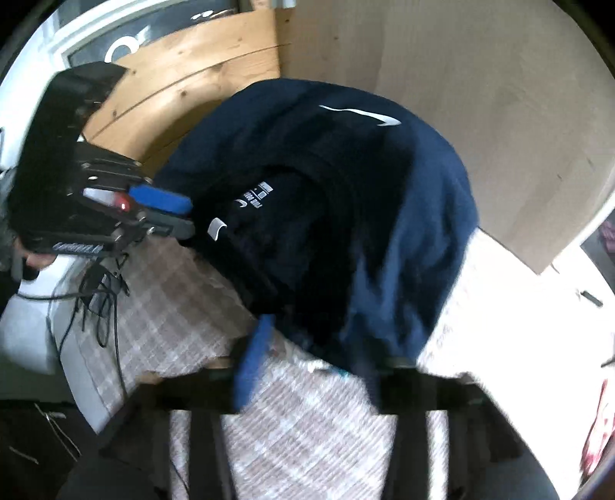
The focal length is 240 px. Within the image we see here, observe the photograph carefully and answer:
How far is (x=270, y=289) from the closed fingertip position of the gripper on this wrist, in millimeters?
31

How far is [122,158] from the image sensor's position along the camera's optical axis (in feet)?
0.517

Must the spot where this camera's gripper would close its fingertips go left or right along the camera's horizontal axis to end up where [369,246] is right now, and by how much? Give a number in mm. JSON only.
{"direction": "right", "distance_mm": 33}

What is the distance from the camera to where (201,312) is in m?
0.243

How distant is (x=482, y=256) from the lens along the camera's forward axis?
0.258 metres

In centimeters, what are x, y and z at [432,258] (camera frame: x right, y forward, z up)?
(7.3, 12.6, -0.1)

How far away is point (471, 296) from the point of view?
9.15 inches

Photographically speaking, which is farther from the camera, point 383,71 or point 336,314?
point 383,71

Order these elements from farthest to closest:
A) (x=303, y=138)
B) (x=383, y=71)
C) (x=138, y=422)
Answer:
(x=383, y=71) → (x=303, y=138) → (x=138, y=422)

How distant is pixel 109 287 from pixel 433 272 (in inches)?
14.11

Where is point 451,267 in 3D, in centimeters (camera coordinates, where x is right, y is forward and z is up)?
(8.6, 12.4, -0.6)

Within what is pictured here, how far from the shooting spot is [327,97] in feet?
0.632

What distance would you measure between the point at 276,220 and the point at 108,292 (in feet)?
0.883

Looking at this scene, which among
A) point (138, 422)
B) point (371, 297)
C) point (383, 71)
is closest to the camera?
point (138, 422)

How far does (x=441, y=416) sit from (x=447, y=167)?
0.231 metres

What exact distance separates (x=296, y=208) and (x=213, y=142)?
116 millimetres

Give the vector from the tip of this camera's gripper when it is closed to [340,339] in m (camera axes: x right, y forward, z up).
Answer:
(0.017, -0.004, -0.009)

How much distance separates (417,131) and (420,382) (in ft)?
0.590

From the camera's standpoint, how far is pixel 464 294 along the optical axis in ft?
0.769

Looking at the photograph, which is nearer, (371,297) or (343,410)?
(371,297)

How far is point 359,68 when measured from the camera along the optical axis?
0.850 feet

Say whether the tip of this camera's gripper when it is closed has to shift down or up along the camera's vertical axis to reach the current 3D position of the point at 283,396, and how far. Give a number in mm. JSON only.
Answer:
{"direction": "down", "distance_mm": 95}

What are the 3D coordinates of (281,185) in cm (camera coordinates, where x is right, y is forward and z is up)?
(-1.9, 16.5, 5.1)

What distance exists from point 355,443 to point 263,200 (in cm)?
22.6

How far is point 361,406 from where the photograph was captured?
187 mm

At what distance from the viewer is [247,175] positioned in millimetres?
175

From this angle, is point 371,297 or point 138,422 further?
point 371,297
